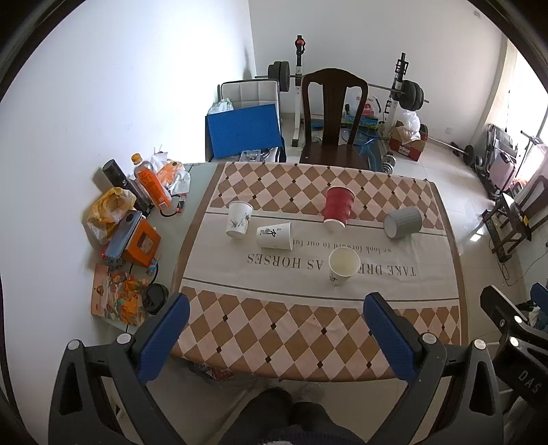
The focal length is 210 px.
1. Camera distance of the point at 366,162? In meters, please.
1.628 m
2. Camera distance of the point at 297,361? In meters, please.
0.415 m
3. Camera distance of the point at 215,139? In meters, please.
1.170 m
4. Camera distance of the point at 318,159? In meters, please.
1.275 m
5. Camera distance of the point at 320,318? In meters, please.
0.469 m
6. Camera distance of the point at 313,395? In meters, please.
0.845 m
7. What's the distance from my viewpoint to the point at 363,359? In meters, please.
0.401 m
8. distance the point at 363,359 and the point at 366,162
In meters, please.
1.634 m
